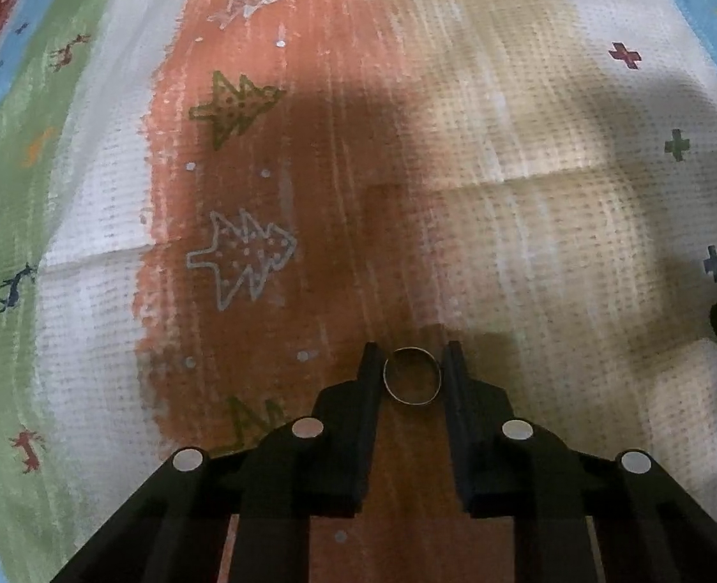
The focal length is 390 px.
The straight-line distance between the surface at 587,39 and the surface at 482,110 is eighty millimetres.
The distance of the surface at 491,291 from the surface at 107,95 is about two hundred eight millimetres.
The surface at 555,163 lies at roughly one hundred thirty millimetres from the camera.
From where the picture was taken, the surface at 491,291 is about one hundred twenty-five millimetres away.
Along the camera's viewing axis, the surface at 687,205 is one hundred twenty millimetres out.
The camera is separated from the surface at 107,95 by one hundred fifty-seven millimetres.
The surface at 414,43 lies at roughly one hundred forty-six millimetres from the camera.
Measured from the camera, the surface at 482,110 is one hundred thirty-seven millimetres away.
